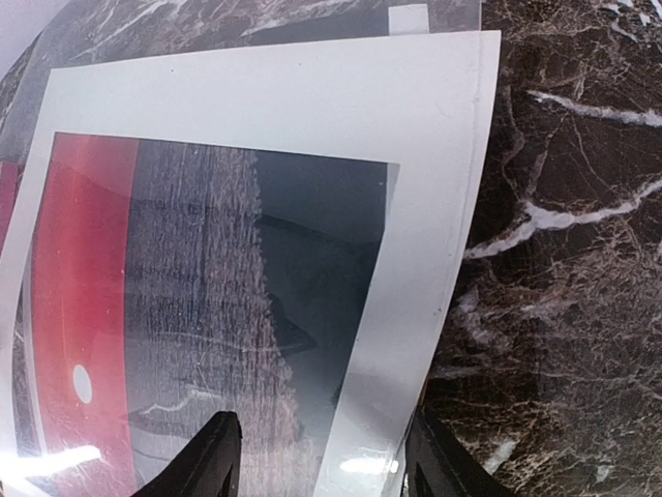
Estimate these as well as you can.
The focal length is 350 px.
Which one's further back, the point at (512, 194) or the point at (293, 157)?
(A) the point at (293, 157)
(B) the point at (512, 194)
A

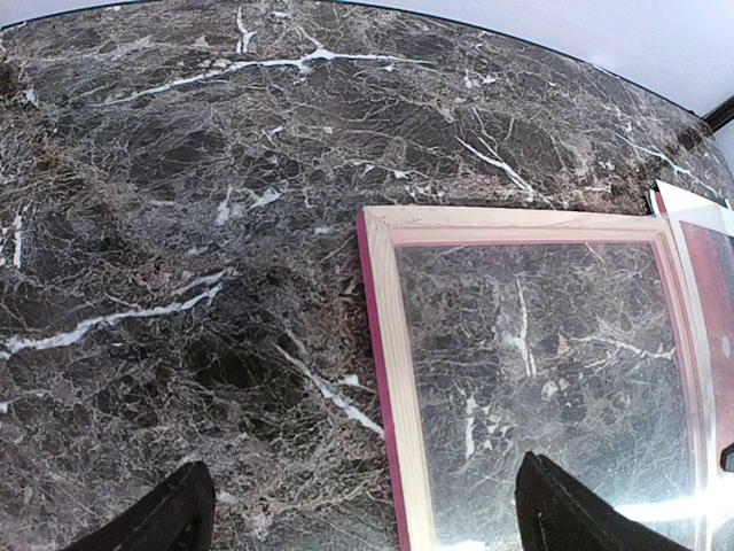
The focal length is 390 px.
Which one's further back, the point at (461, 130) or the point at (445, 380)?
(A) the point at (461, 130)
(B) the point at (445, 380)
A

